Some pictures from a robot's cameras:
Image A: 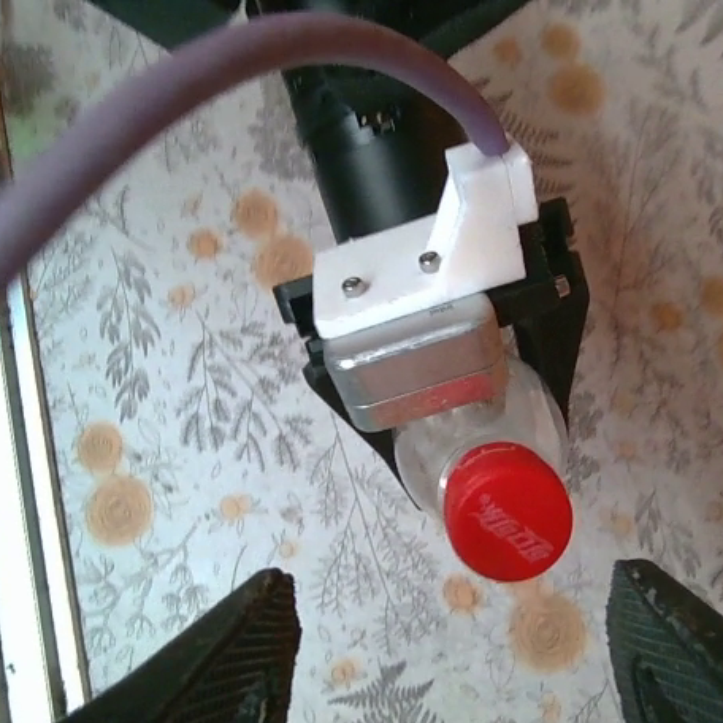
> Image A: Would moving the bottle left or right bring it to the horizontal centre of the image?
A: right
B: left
B
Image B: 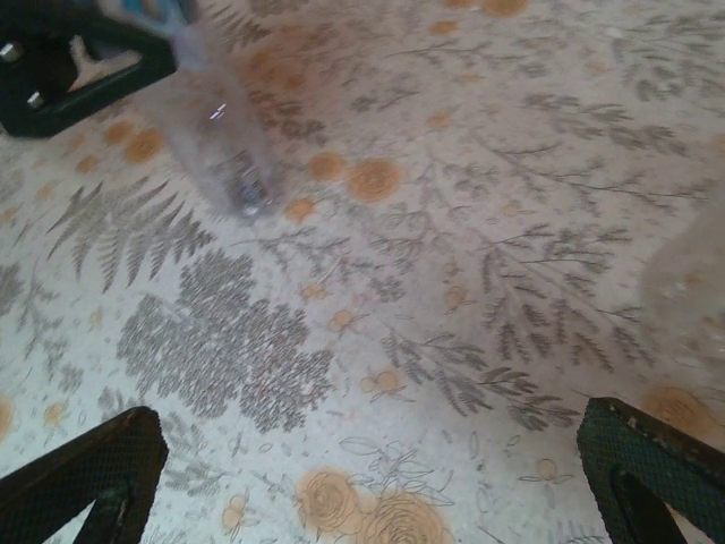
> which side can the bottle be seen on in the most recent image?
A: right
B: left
B
